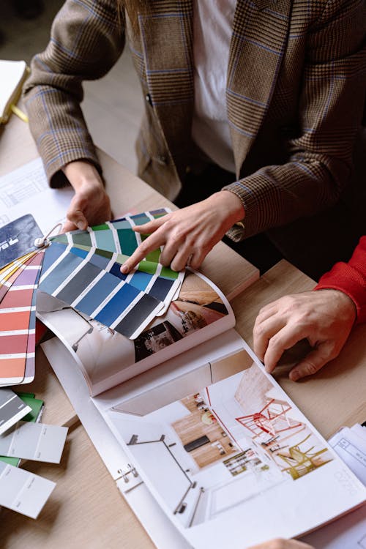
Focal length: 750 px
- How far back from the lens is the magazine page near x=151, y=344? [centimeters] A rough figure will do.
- Approx. 88 centimetres
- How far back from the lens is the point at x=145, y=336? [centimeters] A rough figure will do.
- Approx. 88 centimetres
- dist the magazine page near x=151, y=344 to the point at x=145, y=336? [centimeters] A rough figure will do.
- Approx. 1 centimetre
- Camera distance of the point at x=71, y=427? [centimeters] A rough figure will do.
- Approx. 87 centimetres
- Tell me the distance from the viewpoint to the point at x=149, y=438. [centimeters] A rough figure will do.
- Approx. 83 centimetres
